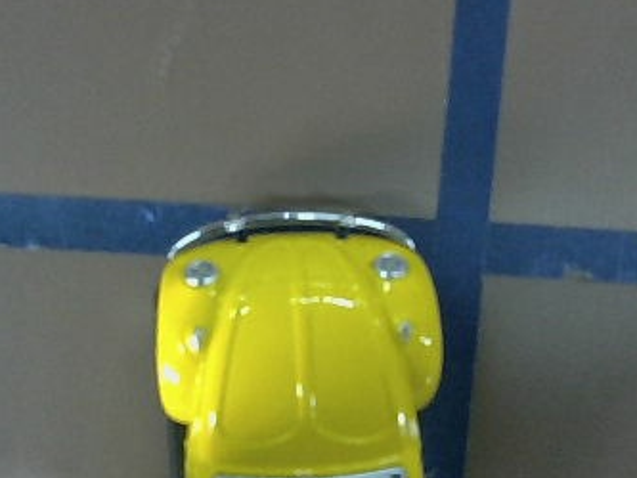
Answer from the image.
<question>From this vantage point, how far off is the surface at (490, 356) in m? Number only.</question>
<answer>0.171</answer>
<question>Checking: how far is the surface at (488, 314) from my camera right now in m? Number only.</question>
<answer>0.170</answer>
<question>Estimate the distance that separates the surface at (490, 356) and the surface at (488, 314). In m, please. Number only.</question>
<answer>0.008</answer>
